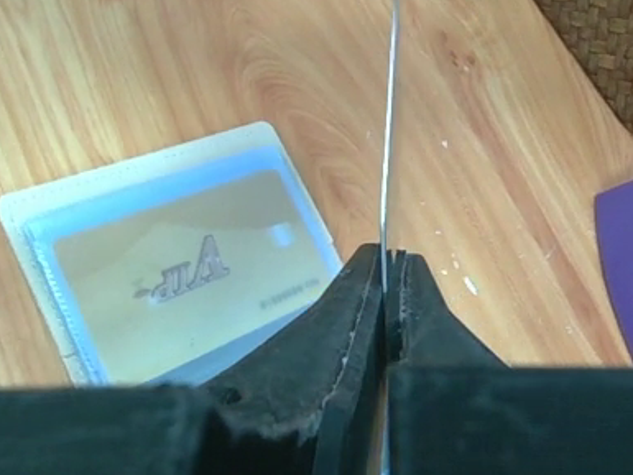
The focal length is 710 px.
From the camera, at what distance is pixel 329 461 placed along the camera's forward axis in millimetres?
58

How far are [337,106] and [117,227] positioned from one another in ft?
0.373

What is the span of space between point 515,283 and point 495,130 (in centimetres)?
8.1

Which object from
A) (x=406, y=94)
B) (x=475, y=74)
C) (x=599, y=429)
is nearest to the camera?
(x=599, y=429)

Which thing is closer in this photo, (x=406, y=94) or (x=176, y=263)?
(x=176, y=263)

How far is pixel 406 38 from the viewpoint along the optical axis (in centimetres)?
34.7

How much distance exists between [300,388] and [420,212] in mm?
238

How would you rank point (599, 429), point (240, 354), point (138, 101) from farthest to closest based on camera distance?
point (138, 101), point (240, 354), point (599, 429)

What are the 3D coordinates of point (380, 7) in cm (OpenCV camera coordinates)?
(3.3, -11.6, 34.8)

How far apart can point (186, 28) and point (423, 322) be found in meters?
0.236

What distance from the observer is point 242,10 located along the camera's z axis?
31.6 cm

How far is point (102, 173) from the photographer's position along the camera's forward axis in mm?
262

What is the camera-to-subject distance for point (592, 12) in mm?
365

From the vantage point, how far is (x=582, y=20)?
372 millimetres

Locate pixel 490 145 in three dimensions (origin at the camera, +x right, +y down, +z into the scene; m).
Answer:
(0.087, -0.046, 0.340)

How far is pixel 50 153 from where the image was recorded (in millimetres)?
262

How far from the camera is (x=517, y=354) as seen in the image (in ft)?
0.985

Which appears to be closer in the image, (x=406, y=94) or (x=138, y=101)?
(x=138, y=101)

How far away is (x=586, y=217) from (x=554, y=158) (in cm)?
3.5

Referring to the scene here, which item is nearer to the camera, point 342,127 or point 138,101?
point 138,101

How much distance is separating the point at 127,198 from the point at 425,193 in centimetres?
12.8

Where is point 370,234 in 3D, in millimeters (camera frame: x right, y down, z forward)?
(24, -2, 297)

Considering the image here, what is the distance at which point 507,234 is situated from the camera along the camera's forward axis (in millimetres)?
323
